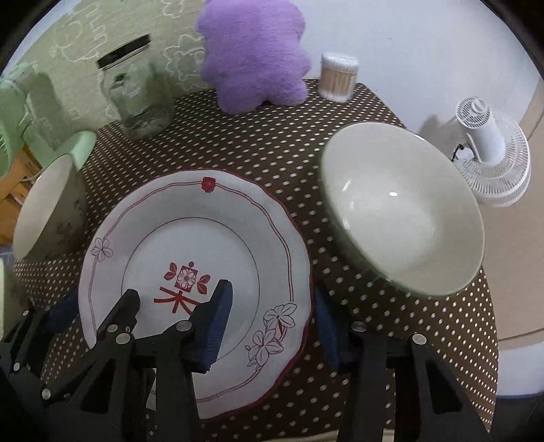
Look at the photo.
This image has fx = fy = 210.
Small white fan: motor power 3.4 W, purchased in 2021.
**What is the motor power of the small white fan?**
The small white fan's motor power is 3.4 W.

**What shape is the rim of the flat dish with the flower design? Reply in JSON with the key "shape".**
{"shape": "round"}

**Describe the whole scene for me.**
A table covered with a dark, small-patterned cloth holds several household items, seen from above a black gripper. Some pale, rounded dishes sit among them, with a glass jar and a fuzzy purple toy towards the back. A small white fan is off to the right, beyond the table's edge.

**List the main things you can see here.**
Plate, white cups or bowls, glass jar, purple toy, small fan, patterned cloth, black gripper

**what is distance of the point at (404, 211) to the camera
Give it in centimetres. Leave out the unit.**
14.2

